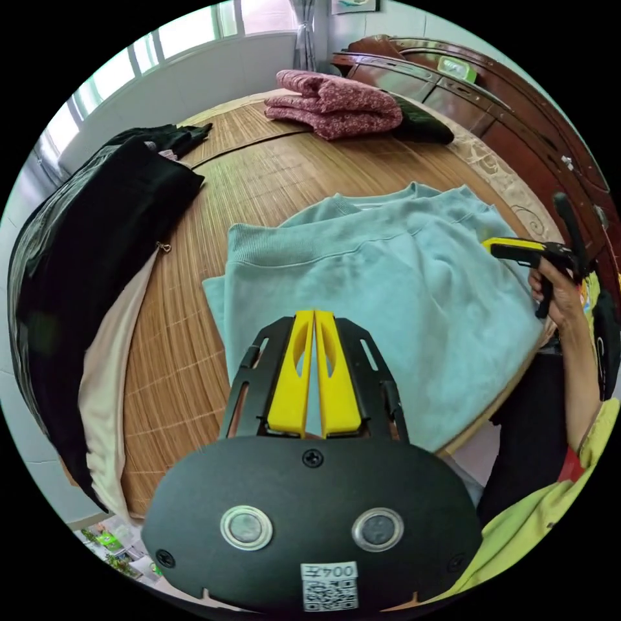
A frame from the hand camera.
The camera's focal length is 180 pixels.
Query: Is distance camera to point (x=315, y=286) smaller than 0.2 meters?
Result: No.
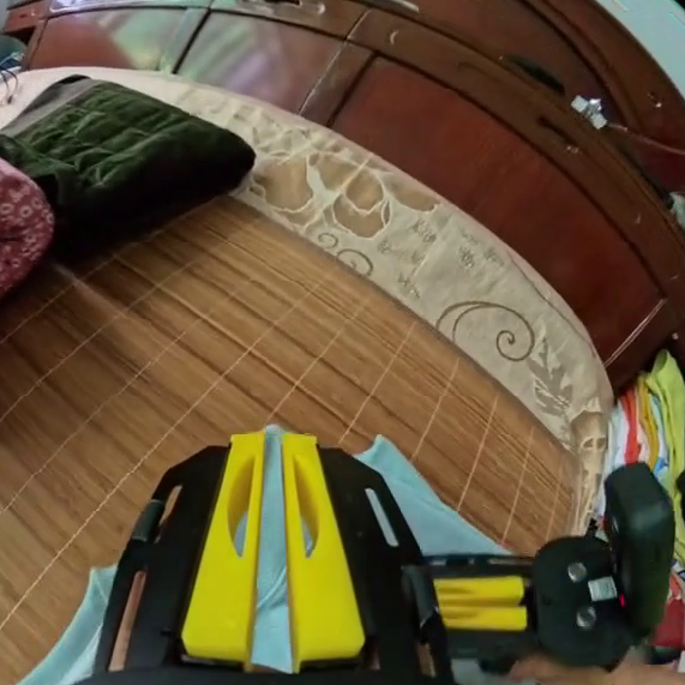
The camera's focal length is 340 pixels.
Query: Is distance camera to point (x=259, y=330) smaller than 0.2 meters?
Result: No.
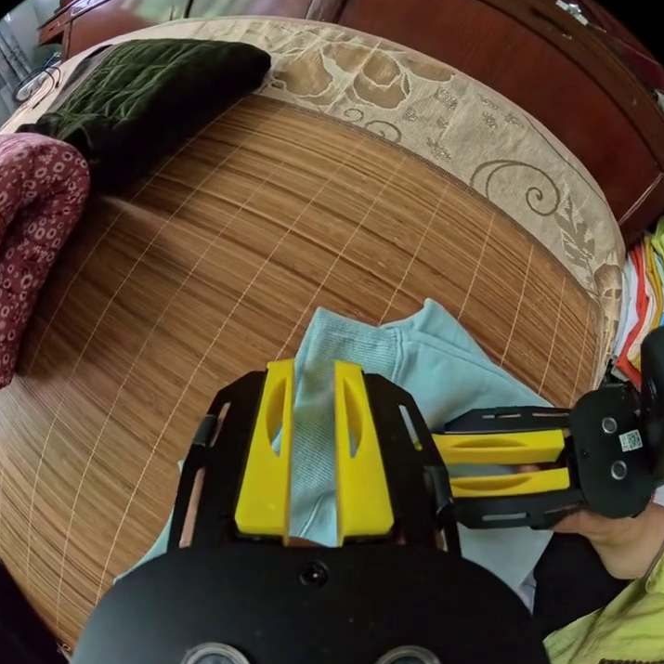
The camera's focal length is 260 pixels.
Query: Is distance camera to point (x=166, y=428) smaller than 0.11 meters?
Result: No.
